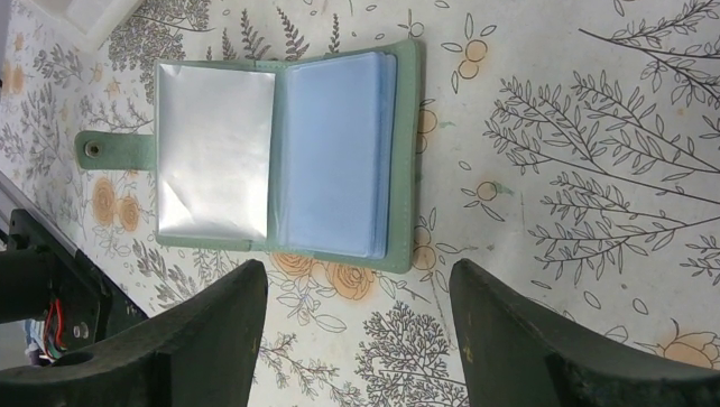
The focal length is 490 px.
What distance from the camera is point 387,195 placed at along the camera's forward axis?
220 mm

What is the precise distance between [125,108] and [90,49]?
0.049m

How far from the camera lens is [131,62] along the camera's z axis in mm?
364

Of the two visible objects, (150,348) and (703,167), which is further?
(703,167)

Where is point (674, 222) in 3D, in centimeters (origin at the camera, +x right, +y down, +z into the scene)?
(10.5, 0.6, 16.1)

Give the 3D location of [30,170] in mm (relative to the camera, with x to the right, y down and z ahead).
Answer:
(-331, -33, 484)

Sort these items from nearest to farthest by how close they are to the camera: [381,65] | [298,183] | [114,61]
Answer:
[381,65]
[298,183]
[114,61]

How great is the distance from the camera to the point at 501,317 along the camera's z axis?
0.316 feet

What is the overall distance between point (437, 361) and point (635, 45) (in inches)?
5.78

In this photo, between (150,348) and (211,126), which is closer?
(150,348)

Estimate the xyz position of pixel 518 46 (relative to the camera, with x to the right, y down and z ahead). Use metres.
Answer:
(0.063, -0.062, 0.192)

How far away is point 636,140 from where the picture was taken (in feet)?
0.550

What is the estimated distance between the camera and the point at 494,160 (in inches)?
7.80

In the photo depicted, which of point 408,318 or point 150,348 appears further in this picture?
point 408,318

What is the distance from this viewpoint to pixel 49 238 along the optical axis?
443 mm

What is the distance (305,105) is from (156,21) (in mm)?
175

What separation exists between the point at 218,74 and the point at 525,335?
21.4cm

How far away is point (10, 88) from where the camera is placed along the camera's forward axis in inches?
20.25

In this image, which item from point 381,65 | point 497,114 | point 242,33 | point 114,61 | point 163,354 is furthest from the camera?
point 114,61

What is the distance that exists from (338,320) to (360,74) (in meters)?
0.122

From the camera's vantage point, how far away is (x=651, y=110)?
0.165m

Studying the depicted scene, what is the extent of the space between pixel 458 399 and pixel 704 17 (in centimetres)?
16.9

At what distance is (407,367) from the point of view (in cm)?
22.4
